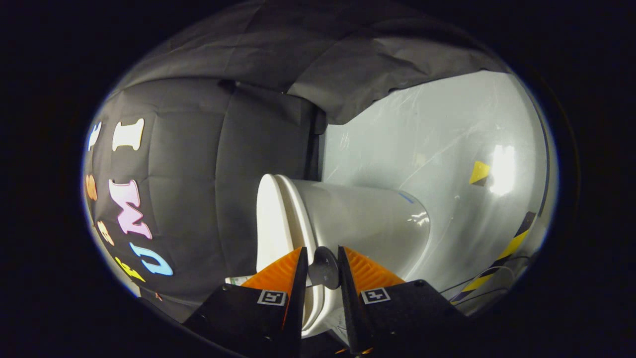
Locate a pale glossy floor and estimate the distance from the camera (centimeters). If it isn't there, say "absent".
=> (437, 134), 30.3 cm
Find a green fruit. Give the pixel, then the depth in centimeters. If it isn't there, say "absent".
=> absent
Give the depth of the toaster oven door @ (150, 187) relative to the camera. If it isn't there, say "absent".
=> absent
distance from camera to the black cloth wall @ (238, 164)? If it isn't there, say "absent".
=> 59.6 cm from the camera.
